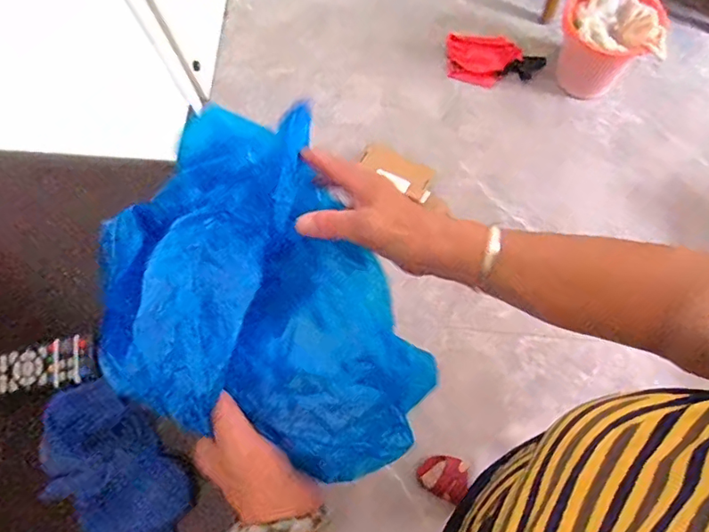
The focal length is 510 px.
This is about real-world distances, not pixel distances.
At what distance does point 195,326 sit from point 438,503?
1150 millimetres

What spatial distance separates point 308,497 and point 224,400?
0.293 feet

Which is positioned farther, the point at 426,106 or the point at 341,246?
the point at 426,106

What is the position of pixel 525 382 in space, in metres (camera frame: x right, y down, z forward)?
(0.475, 0.325, 1.388)

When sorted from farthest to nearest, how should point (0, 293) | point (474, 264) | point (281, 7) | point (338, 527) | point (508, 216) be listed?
point (281, 7), point (508, 216), point (338, 527), point (0, 293), point (474, 264)

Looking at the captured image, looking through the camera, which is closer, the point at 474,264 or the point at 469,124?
the point at 474,264

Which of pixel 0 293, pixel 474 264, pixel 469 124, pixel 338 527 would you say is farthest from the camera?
pixel 469 124

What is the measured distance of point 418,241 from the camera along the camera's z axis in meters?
0.41

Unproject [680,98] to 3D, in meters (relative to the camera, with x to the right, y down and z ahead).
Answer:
(1.018, -0.520, 1.570)

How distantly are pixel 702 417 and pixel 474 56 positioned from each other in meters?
1.59

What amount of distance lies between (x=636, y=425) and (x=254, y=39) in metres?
1.89

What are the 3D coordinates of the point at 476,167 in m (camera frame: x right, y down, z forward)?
(0.458, -0.365, 1.919)

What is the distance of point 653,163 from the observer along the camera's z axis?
156.1cm

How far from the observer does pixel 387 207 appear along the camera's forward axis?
41.7 cm

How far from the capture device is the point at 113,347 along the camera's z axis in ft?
1.23

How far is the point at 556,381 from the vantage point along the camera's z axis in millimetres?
1341

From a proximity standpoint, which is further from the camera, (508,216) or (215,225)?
(508,216)

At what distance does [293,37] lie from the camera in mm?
2205

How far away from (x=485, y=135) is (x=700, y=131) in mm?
657

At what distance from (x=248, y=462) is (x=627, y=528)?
22.8 centimetres

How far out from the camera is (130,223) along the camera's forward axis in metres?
0.48

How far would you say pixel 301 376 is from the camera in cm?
35.7

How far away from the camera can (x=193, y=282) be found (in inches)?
15.40
